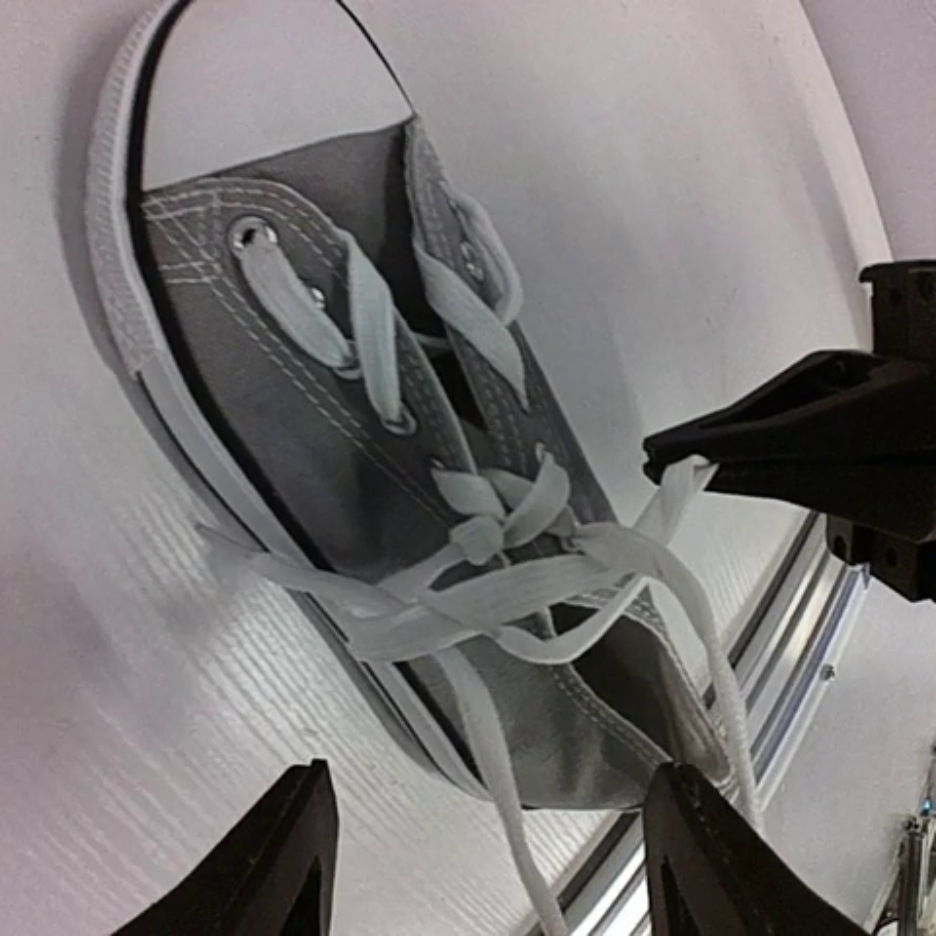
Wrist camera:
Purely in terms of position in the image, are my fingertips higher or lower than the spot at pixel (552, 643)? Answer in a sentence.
The fingertips are lower in the image.
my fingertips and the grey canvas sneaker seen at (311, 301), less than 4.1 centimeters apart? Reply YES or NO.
NO.
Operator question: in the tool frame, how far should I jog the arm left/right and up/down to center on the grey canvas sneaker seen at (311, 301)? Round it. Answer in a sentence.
Move the gripper 4 centimeters to the left and 6 centimeters up.
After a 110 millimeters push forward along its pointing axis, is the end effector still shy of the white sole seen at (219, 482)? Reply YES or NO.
NO.
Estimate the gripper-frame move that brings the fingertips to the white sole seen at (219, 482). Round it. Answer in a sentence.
Shift 6 centimeters to the left, 2 centimeters up and 6 centimeters forward.
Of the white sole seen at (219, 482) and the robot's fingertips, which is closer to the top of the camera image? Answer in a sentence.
The white sole seen at (219, 482) is nearer the top of the camera image than the robot's fingertips.
